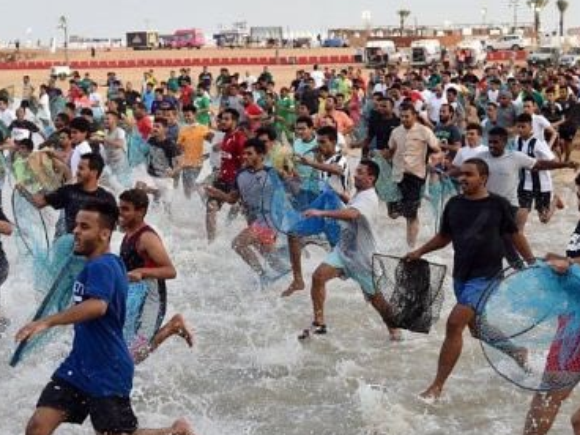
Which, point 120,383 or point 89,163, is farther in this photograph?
point 89,163

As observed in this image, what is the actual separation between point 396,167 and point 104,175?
4480mm

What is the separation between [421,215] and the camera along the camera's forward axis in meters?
17.4

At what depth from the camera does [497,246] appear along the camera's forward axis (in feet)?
27.6

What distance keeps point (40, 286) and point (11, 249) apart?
11.4 feet

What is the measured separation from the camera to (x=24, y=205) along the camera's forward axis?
10.9 m

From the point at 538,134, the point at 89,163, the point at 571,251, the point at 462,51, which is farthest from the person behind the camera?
the point at 462,51

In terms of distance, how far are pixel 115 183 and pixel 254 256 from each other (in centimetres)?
750

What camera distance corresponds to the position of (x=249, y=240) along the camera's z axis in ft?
37.7

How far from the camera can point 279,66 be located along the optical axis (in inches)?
2989

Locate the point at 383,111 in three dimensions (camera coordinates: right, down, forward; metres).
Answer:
(1.30, -1.48, 17.81)

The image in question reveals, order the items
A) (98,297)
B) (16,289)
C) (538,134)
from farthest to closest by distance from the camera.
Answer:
(538,134), (16,289), (98,297)

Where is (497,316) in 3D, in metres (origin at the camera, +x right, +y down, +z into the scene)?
(1.16, 0.55, 7.26)

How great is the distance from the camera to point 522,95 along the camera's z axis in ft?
77.5

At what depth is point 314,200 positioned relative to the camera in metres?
11.3

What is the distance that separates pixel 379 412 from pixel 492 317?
1561 millimetres

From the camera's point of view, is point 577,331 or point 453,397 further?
point 453,397

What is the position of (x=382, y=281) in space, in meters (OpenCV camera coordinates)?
(0.72, 0.50, 10.05)

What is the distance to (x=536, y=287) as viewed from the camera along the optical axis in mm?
6858

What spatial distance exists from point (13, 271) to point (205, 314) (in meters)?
2.31

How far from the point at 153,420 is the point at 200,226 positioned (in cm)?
862

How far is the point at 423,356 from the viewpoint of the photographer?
1053 cm

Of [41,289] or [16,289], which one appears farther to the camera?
[16,289]
